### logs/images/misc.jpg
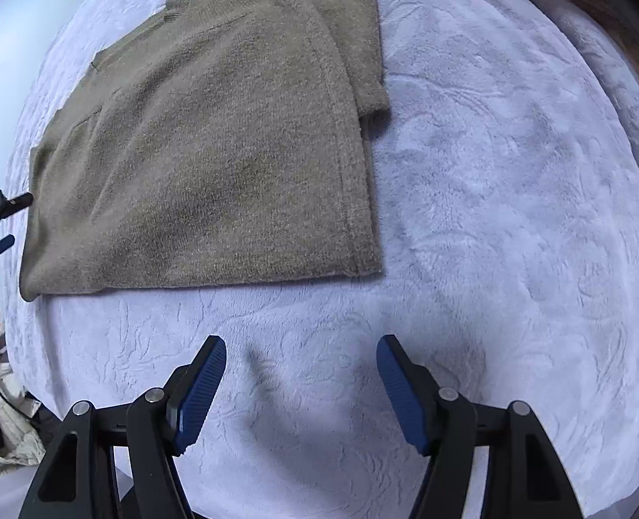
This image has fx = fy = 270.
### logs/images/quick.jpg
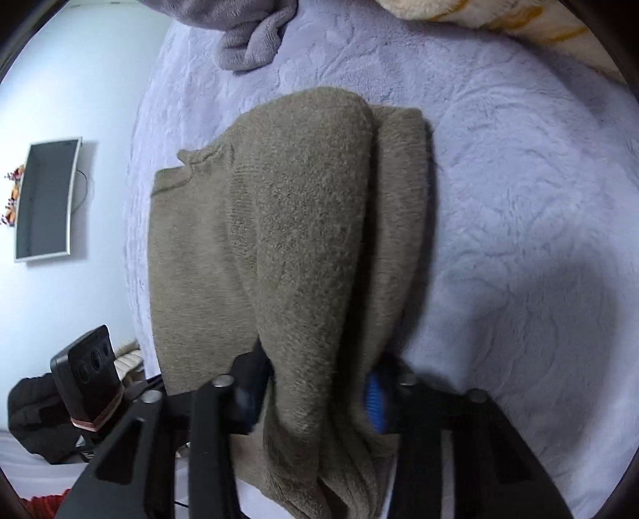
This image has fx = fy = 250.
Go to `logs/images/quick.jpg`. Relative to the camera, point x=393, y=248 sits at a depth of 77mm.
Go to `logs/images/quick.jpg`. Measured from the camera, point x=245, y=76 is 135mm away.
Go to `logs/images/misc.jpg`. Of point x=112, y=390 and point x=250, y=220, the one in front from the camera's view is point x=250, y=220.
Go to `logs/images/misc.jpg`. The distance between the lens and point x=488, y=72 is 115mm.
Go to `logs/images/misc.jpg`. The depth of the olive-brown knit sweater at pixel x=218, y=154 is 127mm.
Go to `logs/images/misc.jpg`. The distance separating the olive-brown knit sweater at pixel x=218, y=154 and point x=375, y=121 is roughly 87mm.
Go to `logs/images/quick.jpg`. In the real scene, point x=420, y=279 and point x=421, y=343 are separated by 26mm, point to point.
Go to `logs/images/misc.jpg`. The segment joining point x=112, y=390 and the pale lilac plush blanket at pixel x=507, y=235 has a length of 301mm.
